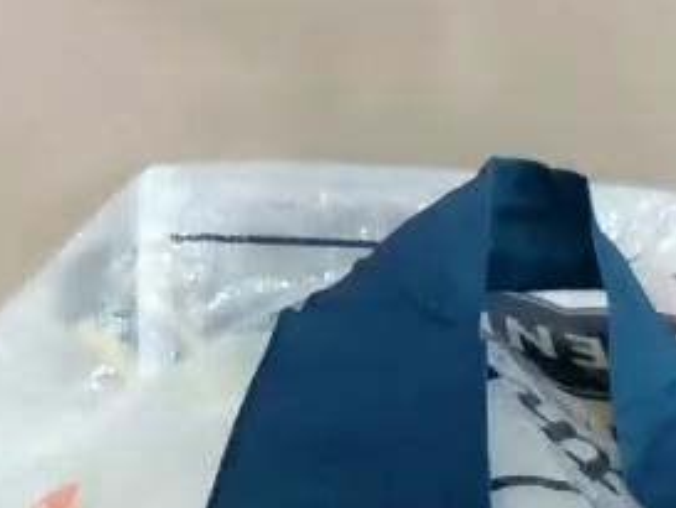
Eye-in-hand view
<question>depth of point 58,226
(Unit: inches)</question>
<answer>13.2 in</answer>
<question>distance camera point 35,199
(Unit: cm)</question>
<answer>33.5 cm</answer>
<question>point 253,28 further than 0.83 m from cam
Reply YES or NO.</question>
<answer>NO</answer>
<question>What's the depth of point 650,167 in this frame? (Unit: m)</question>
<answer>0.340 m</answer>
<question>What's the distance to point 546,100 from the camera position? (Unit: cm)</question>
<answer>33.9 cm</answer>
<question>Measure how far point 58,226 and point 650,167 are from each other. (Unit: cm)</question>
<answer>22.9 cm</answer>
